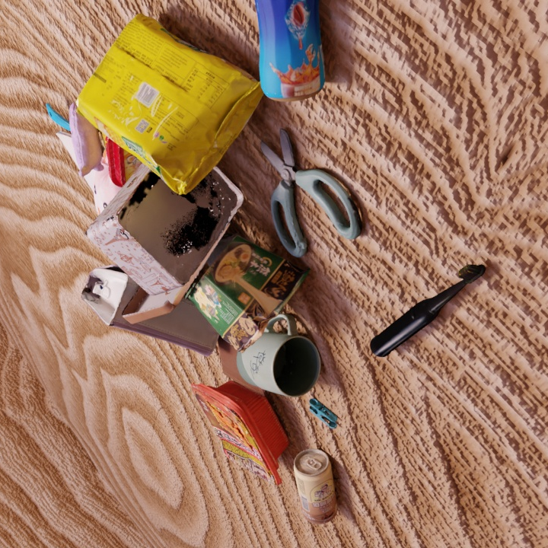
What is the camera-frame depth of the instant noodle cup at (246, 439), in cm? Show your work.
Edges: (224, 383), (279, 483)
Physical span across the line of sight ≈ 19.4 cm
Span in the image = √((279 − 224)² + (483 − 383)²) = 114 px
Focal length ≈ 700 px
Depth = focal length × physical span / span in the image = 700 × 19.4 / 114 = 119.1 cm
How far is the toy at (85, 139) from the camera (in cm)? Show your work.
Edges: (73, 103), (86, 175)
Physical span across the line of sight ≈ 10.6 cm
Span in the image = √((86 − 73)² + (175 − 103)²) = 73 px
Depth = focal length × physical span / span in the image = 700 × 10.6 / 73 = 101.6 cm
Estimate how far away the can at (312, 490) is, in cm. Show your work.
Edges: (310, 448), (321, 523)
Physical span across the line of sight ≈ 12.0 cm
Span in the image = √((321 − 310)² + (523 − 448)²) = 76 px
Depth = focal length × physical span / span in the image = 700 × 12.0 / 76 = 110.5 cm
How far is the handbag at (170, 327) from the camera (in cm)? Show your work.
Edges: (85, 284), (216, 344)
Physical span across the line of sight ≈ 23.2 cm
Span in the image = √((216 − 85)² + (344 − 284)²) = 144 px
Depth = focal length × physical span / span in the image = 700 × 23.2 / 144 = 112.8 cm
